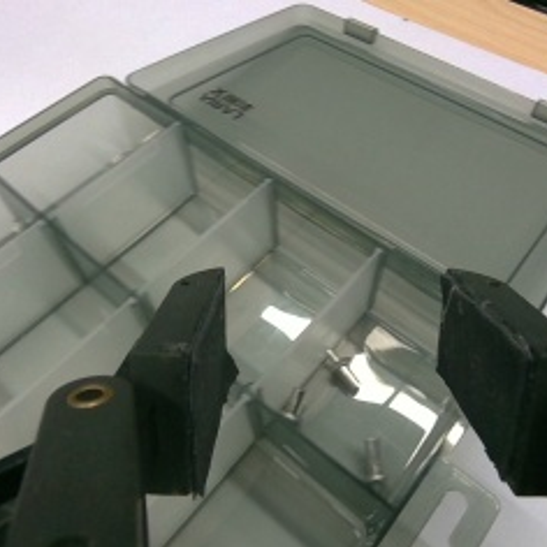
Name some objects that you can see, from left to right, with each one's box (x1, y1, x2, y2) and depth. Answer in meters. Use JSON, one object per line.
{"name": "small metal screw", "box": [280, 387, 306, 422], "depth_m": 0.176}
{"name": "small metal screw", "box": [324, 350, 362, 396], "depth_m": 0.184}
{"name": "small metal screw", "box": [364, 438, 385, 482], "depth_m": 0.170}

